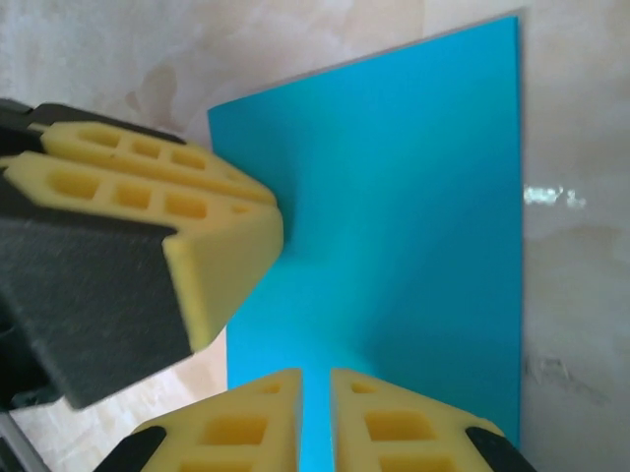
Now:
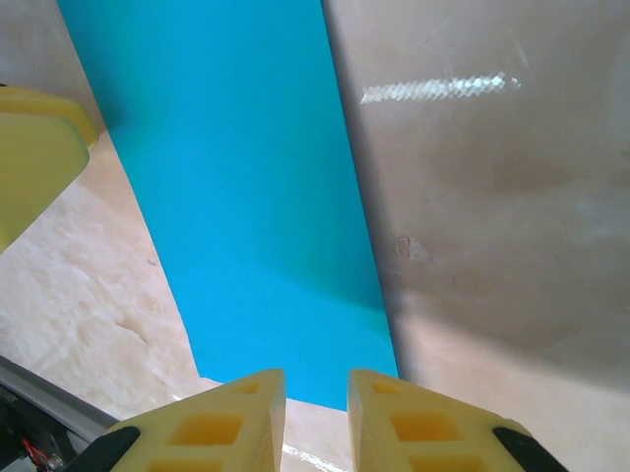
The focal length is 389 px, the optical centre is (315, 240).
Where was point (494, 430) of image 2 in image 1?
on the gripper
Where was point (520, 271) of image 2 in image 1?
out of view
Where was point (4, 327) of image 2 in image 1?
[48, 432]
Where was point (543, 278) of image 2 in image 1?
out of view
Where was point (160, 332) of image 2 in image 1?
out of view
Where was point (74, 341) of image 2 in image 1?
out of view
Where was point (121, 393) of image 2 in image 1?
out of view
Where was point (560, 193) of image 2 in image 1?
out of view
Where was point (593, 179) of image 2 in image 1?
out of view
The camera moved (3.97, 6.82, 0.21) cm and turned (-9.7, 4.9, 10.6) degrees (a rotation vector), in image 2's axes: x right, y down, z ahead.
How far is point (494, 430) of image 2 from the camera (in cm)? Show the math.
Same point in image 1: it moves with the camera, so can't triangulate
Depth ≈ 6.2 cm
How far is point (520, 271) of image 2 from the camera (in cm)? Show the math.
Same point in image 1: out of view, so can't triangulate
Depth ≈ 8.9 cm
